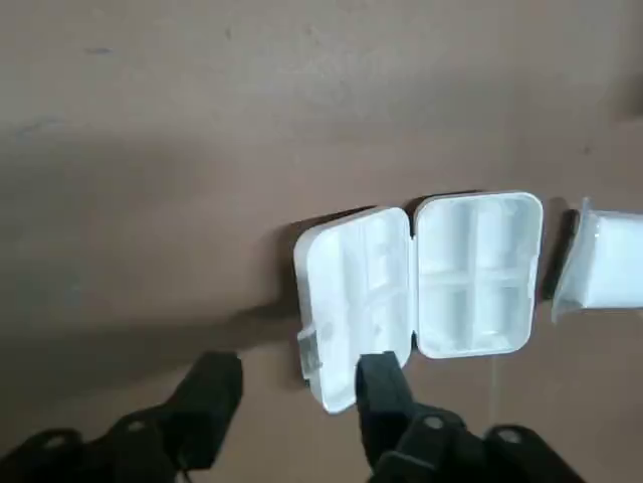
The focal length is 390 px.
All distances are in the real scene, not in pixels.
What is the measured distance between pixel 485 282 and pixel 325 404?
4.99 inches

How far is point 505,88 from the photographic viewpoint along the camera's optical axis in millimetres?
239

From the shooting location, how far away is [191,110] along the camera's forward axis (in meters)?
0.187

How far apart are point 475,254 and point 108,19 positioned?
0.229m

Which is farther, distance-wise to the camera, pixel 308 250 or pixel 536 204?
pixel 536 204

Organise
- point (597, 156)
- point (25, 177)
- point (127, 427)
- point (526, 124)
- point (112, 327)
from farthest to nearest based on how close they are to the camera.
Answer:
1. point (597, 156)
2. point (526, 124)
3. point (112, 327)
4. point (25, 177)
5. point (127, 427)

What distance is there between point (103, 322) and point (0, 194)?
0.076m

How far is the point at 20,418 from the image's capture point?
20.3 centimetres

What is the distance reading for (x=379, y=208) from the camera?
226mm

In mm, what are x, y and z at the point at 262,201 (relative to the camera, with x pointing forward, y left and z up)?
(211, 33, 24)

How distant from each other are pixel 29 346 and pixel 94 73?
0.137 meters

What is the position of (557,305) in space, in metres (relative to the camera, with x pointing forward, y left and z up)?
(0.293, -0.177, -0.045)

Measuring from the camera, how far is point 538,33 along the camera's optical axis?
235 mm

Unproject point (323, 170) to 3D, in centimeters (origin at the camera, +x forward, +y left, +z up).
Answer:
(21.6, 0.1, 4.2)

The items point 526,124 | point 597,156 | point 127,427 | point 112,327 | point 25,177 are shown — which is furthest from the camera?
point 597,156

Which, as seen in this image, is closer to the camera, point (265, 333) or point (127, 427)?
point (127, 427)

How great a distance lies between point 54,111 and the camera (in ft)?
0.554

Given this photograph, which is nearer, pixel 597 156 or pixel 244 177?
pixel 244 177

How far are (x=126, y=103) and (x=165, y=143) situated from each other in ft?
0.077

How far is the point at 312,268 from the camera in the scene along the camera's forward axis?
201 mm

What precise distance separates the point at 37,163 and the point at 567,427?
0.453 m

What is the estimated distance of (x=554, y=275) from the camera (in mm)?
299

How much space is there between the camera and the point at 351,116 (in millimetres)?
213
